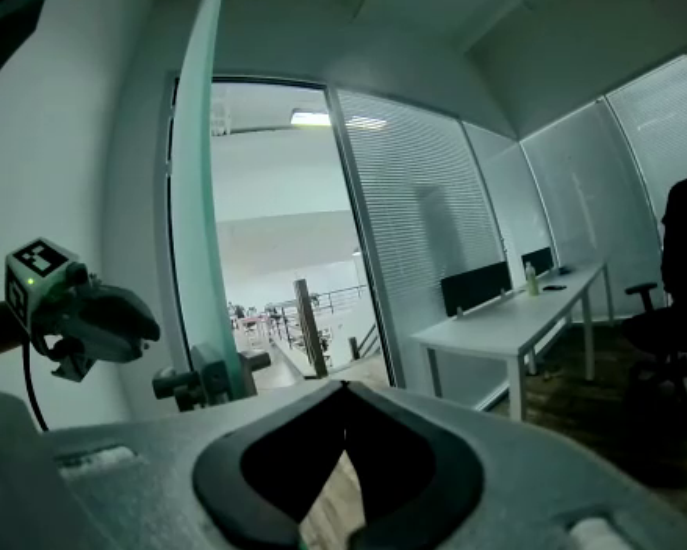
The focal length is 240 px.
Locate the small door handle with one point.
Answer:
[213, 376]

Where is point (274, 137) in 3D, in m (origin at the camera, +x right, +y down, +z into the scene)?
(-1.013, -1.994, 3.022)

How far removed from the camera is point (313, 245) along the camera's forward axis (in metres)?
3.43

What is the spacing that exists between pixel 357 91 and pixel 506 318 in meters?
1.65

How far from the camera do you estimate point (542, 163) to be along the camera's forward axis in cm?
206.9

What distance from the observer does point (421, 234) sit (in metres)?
1.37

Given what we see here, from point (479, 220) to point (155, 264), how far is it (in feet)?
6.66

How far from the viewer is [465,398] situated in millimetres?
1350

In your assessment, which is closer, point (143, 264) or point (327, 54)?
point (143, 264)

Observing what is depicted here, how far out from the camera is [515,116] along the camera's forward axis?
2.11m

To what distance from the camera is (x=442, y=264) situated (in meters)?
1.41

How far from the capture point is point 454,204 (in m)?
1.54

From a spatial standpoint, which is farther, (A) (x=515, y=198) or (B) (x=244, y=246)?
(B) (x=244, y=246)

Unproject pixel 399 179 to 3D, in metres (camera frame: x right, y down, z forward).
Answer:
(0.350, -0.591, 1.361)

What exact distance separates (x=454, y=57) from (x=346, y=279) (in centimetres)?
344.1

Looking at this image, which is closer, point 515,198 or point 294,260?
point 515,198

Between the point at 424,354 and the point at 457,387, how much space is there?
1.403ft

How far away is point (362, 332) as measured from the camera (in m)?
4.26
